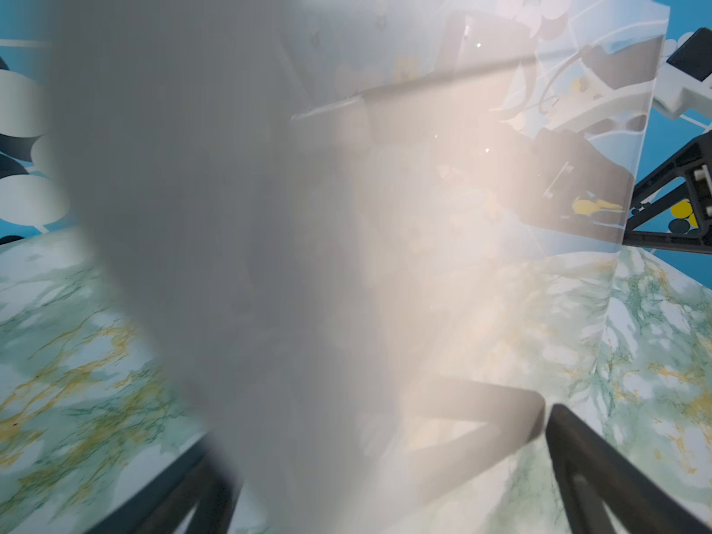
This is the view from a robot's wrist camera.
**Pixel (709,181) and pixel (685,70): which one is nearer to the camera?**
pixel (709,181)

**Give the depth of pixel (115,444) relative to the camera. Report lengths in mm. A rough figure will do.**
252

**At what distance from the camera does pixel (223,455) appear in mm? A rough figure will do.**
89

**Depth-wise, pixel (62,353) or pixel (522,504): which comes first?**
pixel (522,504)

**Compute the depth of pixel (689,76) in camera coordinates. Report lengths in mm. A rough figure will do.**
175

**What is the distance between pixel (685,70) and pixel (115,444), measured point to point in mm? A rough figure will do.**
486

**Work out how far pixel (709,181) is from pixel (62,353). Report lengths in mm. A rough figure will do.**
488

